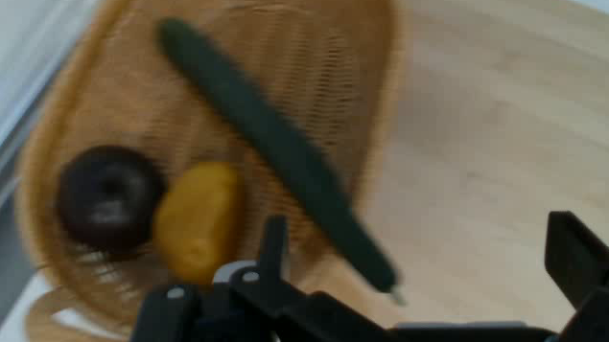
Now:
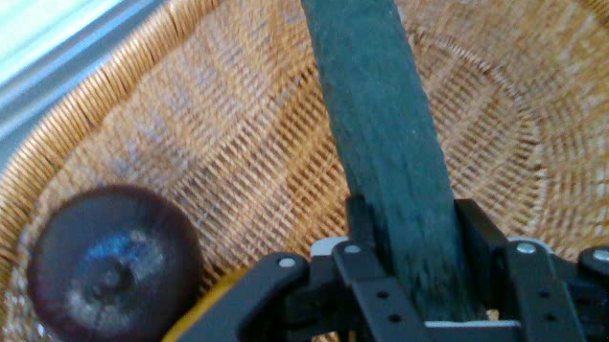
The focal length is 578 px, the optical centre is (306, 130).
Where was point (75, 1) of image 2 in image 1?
[18, 80]
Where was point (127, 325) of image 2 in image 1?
[126, 217]
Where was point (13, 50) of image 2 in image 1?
out of view
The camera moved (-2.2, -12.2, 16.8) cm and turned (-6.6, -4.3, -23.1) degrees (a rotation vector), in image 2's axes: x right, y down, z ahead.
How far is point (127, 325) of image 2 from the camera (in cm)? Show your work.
Same point in image 1: (126, 217)
Lens distortion: small
Corrected for the turn = (126, 217) rotated by (6.6, 4.3, 23.1) degrees = (166, 84)
Parallax in y = 84 − 325 = -241 px
Pixels from centre = 84 − 130 = -46 px
Depth = (focal length × move down − pixels from centre × move ahead) ÷ parallax = (578 × (-12.2) − (-46) × 16.8) ÷ (-241) = (-7051.6 − (-772.8)) ÷ (-241) = -6278.8 ÷ (-241) = 26.1 cm
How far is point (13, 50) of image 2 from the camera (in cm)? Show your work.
Same point in image 1: out of view, so can't triangulate
Depth ≈ 40.4 cm
